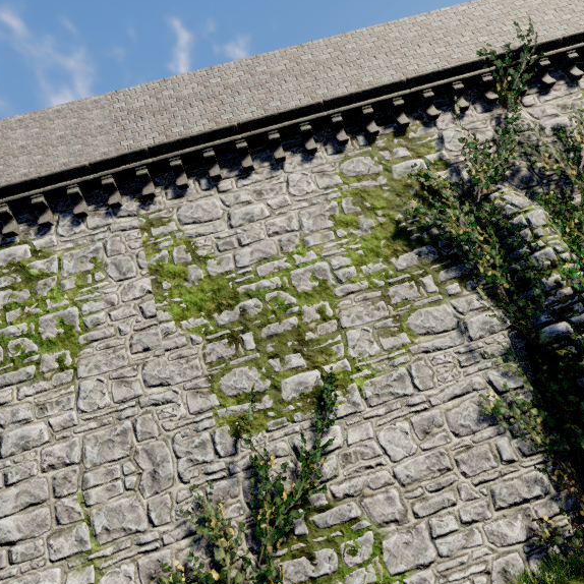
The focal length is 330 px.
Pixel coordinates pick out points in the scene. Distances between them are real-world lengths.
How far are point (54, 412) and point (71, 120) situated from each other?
845cm

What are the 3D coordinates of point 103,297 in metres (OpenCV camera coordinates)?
(-5.06, 0.17, 8.83)

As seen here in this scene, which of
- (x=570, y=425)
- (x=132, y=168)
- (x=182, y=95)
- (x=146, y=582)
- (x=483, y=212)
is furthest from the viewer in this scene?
(x=182, y=95)

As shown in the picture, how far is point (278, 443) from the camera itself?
754cm

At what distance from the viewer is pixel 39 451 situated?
7.66 m

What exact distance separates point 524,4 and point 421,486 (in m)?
15.4

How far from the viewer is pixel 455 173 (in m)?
9.73

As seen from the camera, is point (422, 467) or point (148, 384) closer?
point (422, 467)

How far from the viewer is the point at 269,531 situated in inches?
269

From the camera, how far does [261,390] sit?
7.93 meters

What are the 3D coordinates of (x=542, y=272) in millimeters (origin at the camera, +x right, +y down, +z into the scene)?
(6295, -486, 8084)

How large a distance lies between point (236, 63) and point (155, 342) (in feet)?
29.7

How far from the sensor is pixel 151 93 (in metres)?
10.4

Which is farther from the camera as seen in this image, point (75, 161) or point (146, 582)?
point (75, 161)

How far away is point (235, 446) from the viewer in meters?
7.55

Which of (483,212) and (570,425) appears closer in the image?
(570,425)

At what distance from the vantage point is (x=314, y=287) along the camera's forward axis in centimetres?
873

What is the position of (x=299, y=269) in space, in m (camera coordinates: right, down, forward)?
(0.22, -0.61, 8.92)

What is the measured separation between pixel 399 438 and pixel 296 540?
319cm

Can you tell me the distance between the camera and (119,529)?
709 centimetres

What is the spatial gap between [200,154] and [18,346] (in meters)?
7.16

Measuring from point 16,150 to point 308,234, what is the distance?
895 cm

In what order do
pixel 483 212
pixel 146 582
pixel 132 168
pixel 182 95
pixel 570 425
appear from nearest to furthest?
pixel 146 582 < pixel 570 425 < pixel 483 212 < pixel 132 168 < pixel 182 95
